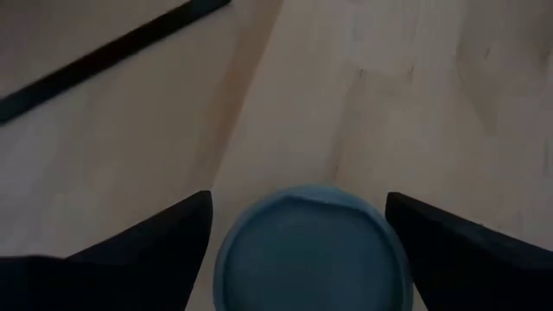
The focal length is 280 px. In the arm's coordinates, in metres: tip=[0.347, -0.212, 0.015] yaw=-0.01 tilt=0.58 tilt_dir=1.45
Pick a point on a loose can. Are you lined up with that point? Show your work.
Loose can: pixel (311, 250)
Going straight down, the gripper lands at: (304, 207)
Error right in the image: about 0.000 m
Error up in the image: about -0.015 m
Image right, in the arm's axes = (cos(yaw), sin(yaw)) = (cos(-0.01), sin(-0.01)) = (1.000, -0.010)
Image up, in the arm's axes = (-sin(yaw), cos(yaw)) = (0.010, 1.000)
Move = error right * image right + error up * image up = 0.000 * (1.000, -0.010) + (-0.015) * (0.010, 1.000) = (0.000, -0.015) m
Target = tip + move = (0.347, -0.212) + (0.000, -0.015) = (0.347, -0.227) m
Distance to move = sqrt(0.000^2 + (-0.015)^2) = 0.015 m
Lined up (within 0.02 m)? 0.015 < 0.02, so yes
